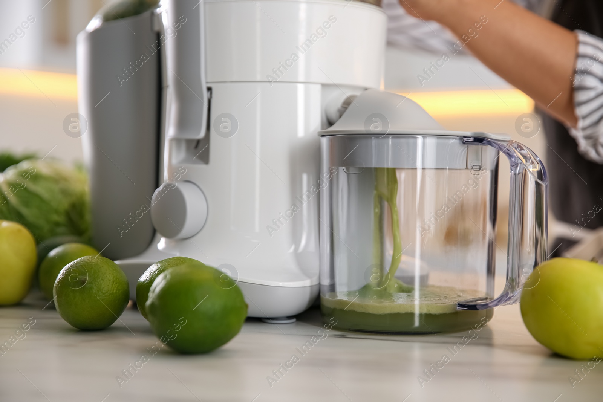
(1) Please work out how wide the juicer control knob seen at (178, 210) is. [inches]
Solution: Somewhere near 1.7 inches.
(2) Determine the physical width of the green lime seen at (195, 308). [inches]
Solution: 2.1 inches, roughly.
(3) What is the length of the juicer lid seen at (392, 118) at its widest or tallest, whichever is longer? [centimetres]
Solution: Estimated 13.3 centimetres.
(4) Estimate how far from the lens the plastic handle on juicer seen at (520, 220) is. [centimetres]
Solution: Its depth is about 58.4 centimetres.
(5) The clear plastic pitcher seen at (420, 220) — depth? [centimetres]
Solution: 59.2 centimetres from the camera.
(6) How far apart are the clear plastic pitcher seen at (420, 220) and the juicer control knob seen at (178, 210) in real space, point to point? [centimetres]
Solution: Roughly 17.2 centimetres.
